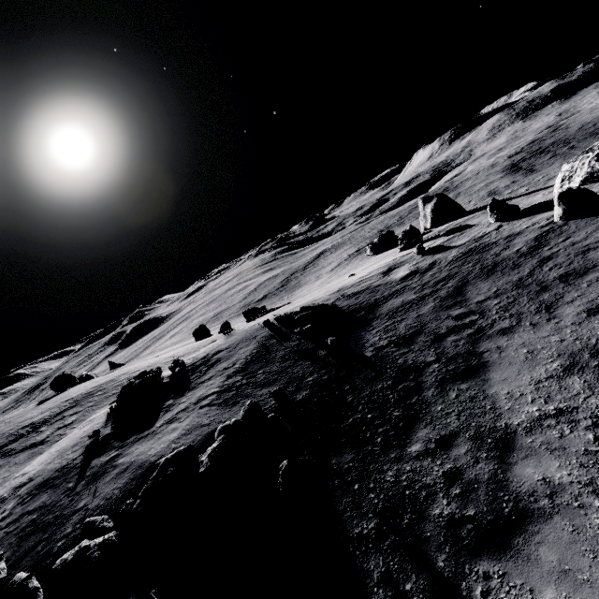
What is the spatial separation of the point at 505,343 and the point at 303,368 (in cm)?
687

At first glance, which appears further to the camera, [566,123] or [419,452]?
[566,123]

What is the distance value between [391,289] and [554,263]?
6922mm

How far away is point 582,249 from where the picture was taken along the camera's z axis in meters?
11.1

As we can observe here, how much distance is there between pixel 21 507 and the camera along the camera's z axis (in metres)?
12.3

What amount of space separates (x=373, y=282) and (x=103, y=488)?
52.9ft

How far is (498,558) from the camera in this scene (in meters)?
4.81

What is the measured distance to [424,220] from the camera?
137 ft

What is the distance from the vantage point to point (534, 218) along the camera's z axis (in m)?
16.2

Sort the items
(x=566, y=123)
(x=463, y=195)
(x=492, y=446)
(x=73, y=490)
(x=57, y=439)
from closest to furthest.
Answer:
(x=492, y=446), (x=73, y=490), (x=57, y=439), (x=463, y=195), (x=566, y=123)

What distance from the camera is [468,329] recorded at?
10172mm

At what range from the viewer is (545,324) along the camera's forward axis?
8.73m

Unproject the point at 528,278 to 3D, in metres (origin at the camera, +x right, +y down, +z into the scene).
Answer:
(8.52, -0.78, 11.16)

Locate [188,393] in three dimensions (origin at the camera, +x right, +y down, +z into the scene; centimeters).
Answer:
(-520, 441, 1405)

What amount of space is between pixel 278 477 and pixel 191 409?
589 cm

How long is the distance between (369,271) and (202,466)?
18.0 metres

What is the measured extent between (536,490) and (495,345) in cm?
442

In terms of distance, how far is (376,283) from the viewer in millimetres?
18453

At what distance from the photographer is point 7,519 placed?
12094 millimetres

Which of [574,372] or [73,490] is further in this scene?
[73,490]

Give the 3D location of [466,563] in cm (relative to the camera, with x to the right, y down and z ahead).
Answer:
(275, 435, 492)

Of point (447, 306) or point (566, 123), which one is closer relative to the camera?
point (447, 306)

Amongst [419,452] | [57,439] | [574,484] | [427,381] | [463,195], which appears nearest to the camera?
[574,484]
